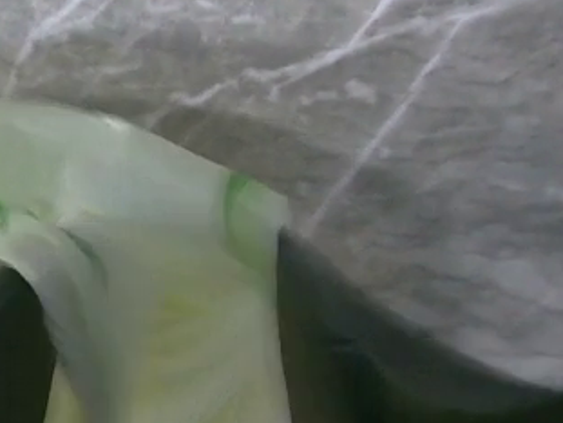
Operator: Range to the point at column 171, row 163?
Robot: 21cm
Operator: Need depth of the point at column 156, row 293 from the camera.
Robot: 20cm
Operator: Guess how far the point at column 478, row 125 is from the lens.
Robot: 20cm
Operator: Range to the point at column 8, row 132?
Robot: 21cm
Operator: What is the Euclidean distance between the point at column 185, row 382 and the point at column 478, row 125?
Robot: 11cm
Operator: 10cm: is the point at column 355, row 47 farther than that from the camera? Reply YES or NO.
Robot: YES
